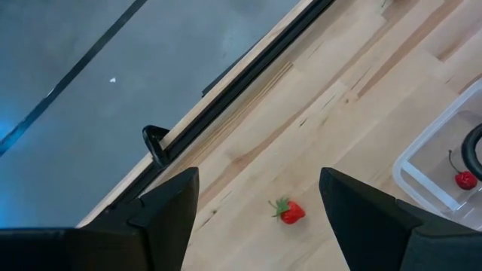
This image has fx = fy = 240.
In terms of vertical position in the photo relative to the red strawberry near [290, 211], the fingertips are further up.
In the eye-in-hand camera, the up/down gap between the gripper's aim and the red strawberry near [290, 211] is 15.9 cm down.
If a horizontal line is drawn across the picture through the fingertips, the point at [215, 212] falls below it.
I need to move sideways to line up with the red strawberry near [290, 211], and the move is 5.6 cm to the right.
